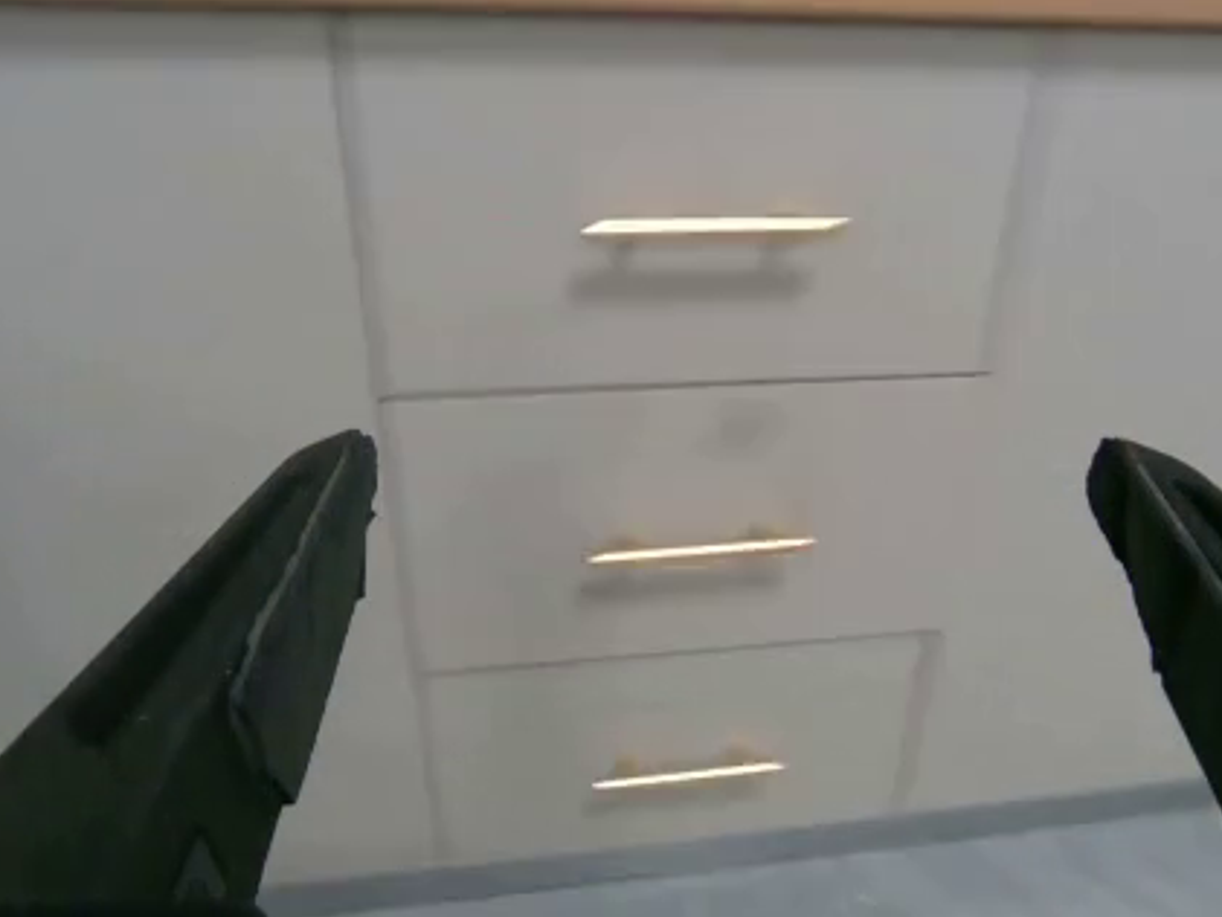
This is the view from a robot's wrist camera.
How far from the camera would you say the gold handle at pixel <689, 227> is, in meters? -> Depth: 0.572 meters.
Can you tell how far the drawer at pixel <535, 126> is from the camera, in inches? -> Looks like 21.0 inches.
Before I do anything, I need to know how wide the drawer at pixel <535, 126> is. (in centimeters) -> It measures about 21.4 centimeters.
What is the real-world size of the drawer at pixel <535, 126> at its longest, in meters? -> Roughly 0.401 meters.
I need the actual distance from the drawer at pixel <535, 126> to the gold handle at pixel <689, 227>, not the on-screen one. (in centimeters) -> That's roughly 10.7 centimeters.
